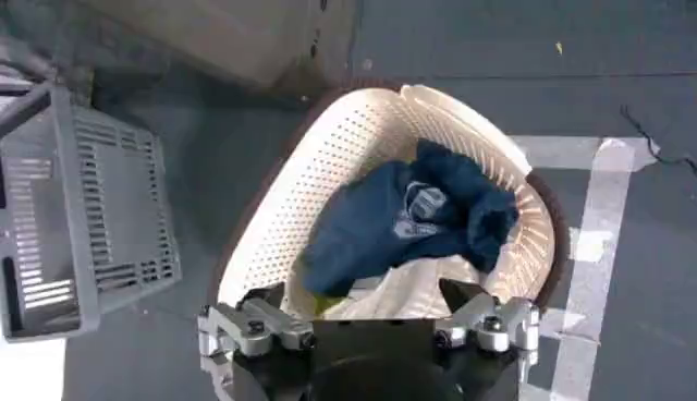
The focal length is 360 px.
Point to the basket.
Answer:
(381,142)

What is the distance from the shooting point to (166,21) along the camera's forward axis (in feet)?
1.07

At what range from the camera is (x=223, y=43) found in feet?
1.26
